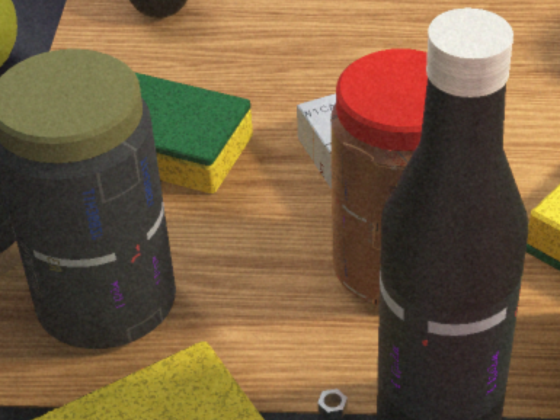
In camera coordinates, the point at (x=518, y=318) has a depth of 64.4 centimeters.
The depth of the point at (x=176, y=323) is 65.2 centimeters.
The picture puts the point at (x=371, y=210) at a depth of 60.2 centimeters.
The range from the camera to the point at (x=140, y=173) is 57.6 centimeters.
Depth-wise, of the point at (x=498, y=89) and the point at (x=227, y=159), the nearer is the point at (x=498, y=89).
